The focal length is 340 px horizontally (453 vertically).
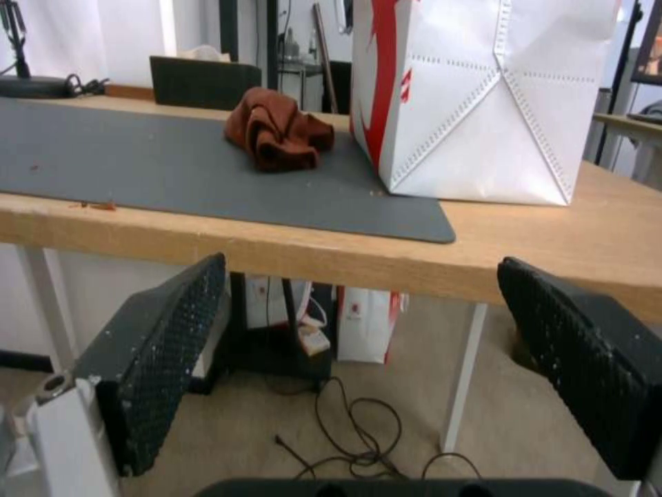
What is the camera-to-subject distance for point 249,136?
35.3 centimetres

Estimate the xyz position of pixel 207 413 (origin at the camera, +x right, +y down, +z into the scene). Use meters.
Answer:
(-0.422, 0.407, 1.123)

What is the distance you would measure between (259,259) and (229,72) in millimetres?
637

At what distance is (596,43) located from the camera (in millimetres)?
291

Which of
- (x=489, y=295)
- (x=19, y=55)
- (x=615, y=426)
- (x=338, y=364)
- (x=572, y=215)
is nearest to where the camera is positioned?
(x=615, y=426)

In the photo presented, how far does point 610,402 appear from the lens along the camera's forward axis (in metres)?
0.078

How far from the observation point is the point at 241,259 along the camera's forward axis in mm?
231

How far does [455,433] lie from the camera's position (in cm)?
104.3

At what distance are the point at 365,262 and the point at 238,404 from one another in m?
1.070

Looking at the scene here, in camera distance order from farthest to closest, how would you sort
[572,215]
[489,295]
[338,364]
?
[338,364] → [572,215] → [489,295]

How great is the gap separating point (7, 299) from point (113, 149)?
1123 millimetres

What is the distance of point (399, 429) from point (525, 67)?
3.267 feet

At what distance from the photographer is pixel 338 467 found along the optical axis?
3.323 ft

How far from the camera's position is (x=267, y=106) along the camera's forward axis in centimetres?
36.6

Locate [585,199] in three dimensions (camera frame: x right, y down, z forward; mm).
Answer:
(282, -44, 372)

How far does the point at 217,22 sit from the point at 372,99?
88.5 cm

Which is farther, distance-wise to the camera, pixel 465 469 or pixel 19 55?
pixel 465 469

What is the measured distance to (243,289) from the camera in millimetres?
1207

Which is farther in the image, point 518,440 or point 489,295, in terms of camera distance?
point 518,440

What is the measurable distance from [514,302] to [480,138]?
0.785ft

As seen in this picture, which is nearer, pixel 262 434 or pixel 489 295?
pixel 489 295

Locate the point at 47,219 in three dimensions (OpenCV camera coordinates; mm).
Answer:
(-206, -18, 239)

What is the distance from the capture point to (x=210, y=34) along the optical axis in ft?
3.339
